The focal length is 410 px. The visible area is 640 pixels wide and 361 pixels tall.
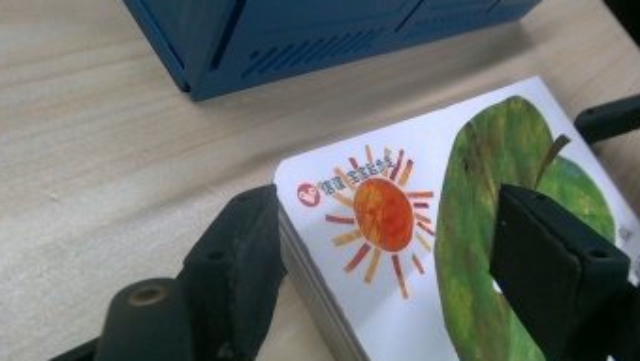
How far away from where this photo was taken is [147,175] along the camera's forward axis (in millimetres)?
106

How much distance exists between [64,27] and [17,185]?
0.155 ft

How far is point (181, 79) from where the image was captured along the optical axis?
0.389 feet

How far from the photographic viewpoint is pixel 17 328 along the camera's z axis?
81 millimetres

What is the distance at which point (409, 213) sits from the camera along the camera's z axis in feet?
0.375

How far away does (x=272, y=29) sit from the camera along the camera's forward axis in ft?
0.360

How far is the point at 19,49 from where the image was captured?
105 mm

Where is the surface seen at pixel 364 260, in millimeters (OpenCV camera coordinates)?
(11, 21, 104)

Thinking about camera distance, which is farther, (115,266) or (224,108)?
(224,108)

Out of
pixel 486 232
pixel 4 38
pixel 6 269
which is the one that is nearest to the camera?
pixel 6 269

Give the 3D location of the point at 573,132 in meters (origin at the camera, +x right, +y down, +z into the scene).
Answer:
(0.131, -0.025, 0.202)

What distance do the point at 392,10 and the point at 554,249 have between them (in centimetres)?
10.6

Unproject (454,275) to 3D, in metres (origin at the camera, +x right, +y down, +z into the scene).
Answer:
(0.037, 0.026, 0.108)

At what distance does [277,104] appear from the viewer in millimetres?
138

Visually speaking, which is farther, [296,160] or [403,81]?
[403,81]

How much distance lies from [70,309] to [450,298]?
8.7 cm

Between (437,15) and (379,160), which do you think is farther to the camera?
(437,15)

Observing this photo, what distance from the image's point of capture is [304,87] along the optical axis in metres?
0.147

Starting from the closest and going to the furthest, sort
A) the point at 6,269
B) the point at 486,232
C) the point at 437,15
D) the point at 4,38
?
the point at 6,269 → the point at 4,38 → the point at 486,232 → the point at 437,15

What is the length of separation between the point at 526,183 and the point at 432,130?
5.2cm

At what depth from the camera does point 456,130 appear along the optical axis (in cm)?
15.8

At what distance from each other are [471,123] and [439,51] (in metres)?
0.057

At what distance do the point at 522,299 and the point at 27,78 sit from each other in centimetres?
12.5
